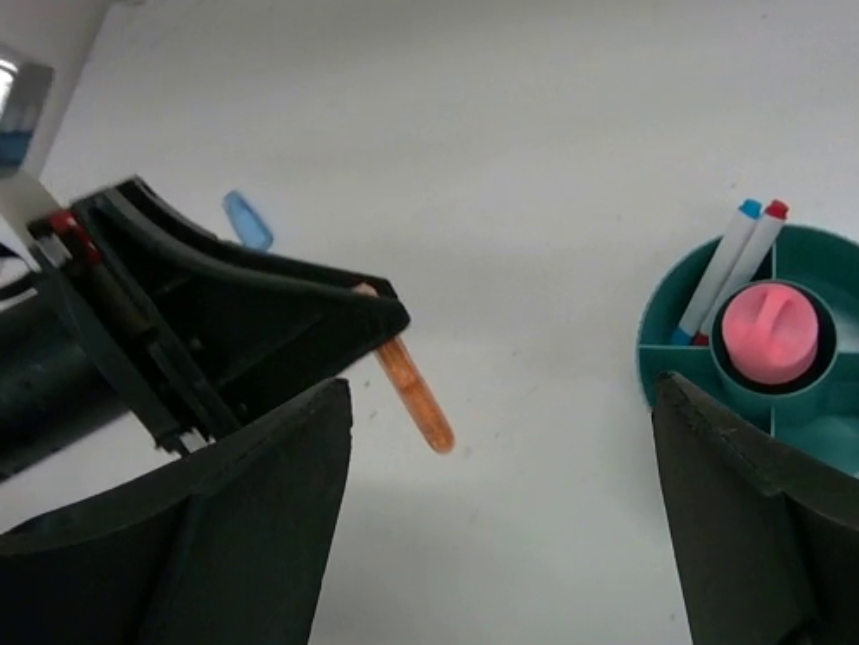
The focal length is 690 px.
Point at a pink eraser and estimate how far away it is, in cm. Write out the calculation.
Pixel: (769, 325)
Endpoints: (769, 284), (769, 384)
Size in the image = 384 − 284 = 100 px
True size ≈ 4.8 cm
Depth = focal length × true size ÷ size in the image = 690 × 4.8 ÷ 100 = 33.1 cm
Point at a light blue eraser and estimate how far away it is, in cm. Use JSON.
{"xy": [251, 227], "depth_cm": 64.5}
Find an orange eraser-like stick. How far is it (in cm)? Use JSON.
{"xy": [396, 364], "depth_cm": 29.2}
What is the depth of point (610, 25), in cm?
59.7
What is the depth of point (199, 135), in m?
0.737
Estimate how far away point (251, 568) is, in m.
0.095
